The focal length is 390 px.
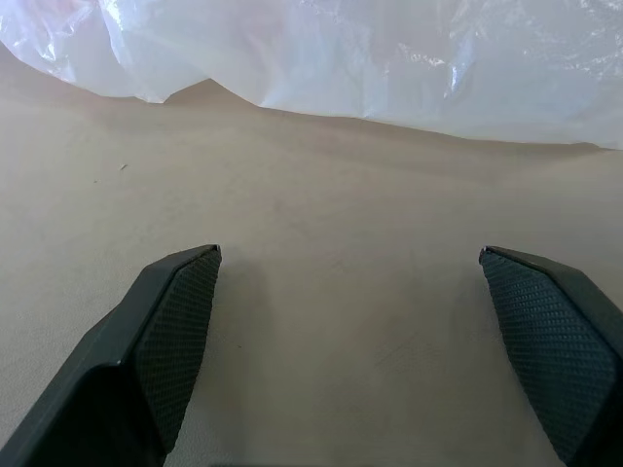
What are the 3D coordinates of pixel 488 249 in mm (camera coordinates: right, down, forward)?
(44, 3, 98)

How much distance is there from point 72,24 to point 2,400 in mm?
126

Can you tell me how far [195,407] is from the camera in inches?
3.35

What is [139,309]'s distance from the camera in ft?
0.21

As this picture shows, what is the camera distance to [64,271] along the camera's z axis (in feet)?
0.35

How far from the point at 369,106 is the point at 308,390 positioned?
9.0 centimetres

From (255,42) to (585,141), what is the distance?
116 millimetres

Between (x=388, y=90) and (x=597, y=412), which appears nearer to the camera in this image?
(x=597, y=412)

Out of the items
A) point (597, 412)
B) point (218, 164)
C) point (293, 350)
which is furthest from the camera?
point (218, 164)

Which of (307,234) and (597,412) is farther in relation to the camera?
(307,234)

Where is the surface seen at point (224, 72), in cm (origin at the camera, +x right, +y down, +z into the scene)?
(-3.2, -5.8, 13.6)

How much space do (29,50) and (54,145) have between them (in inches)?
1.55

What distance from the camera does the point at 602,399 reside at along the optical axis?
62 mm

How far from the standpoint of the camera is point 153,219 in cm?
12.1

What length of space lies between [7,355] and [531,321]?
0.393ft

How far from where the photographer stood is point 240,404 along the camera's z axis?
86 mm

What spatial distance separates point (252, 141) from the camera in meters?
0.14

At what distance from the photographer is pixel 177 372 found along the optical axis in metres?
0.07

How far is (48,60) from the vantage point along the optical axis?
0.14 m

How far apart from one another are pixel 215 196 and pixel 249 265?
0.099ft

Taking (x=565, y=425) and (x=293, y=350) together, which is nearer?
(x=565, y=425)

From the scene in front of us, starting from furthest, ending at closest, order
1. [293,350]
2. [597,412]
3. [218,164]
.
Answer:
[218,164], [293,350], [597,412]

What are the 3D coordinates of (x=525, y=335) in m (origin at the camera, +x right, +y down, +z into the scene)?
(0.044, 0.021, 0.080)
